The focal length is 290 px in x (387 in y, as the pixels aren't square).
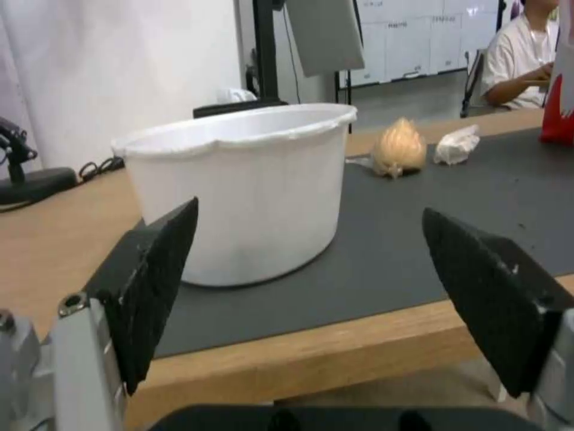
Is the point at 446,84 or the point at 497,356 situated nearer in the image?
the point at 497,356

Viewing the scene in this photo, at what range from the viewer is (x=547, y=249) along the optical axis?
0.782 feet

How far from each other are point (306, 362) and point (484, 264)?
5.01 inches

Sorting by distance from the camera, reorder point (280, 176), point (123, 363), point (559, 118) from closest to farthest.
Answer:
1. point (123, 363)
2. point (280, 176)
3. point (559, 118)

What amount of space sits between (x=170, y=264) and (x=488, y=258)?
0.103 metres

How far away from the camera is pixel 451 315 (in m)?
0.194

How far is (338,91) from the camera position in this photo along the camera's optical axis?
271.6 centimetres

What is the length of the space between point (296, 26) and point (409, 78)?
1.463m

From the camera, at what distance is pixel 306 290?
23.2 cm

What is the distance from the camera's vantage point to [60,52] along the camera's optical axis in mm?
707

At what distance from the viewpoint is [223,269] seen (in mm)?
231

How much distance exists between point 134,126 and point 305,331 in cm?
73.6

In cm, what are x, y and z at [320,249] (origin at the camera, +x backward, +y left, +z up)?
(-26.5, -3.1, -2.3)

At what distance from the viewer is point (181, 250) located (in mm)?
112

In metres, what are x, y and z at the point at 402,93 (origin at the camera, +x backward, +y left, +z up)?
(-2.948, -1.175, 0.933)

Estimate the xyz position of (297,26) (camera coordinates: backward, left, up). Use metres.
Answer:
(-1.840, -0.070, 0.900)

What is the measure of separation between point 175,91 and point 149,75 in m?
0.068

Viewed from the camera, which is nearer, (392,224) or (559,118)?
(392,224)

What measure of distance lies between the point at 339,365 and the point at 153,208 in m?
0.163

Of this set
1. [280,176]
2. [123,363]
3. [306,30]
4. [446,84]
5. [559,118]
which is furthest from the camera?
[446,84]

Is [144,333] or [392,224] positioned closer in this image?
[144,333]

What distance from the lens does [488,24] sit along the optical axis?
2.837 metres

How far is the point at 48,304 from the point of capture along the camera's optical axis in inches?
10.27
